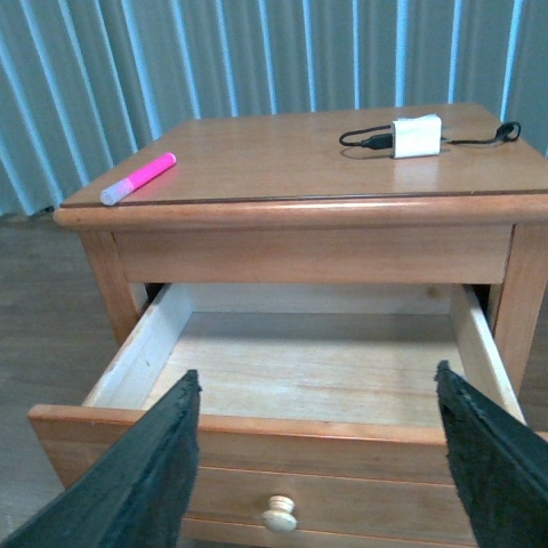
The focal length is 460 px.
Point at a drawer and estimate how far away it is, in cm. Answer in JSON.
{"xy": [306, 434], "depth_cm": 29.4}
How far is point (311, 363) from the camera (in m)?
0.505
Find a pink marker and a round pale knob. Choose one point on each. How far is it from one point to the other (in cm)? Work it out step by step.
Pink marker: pixel (138, 178), depth ≈ 47.1 cm
Round pale knob: pixel (279, 516), depth ≈ 31.5 cm
Gap in the image plane ≈ 30.6 cm
Depth gap = 47.1 − 31.5 = 15.6 cm
Distance = √(gap in the image plane² + depth gap²) = √(30.6² + 15.6²) = 34.3 cm
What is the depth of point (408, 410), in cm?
43.5
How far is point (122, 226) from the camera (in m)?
0.437
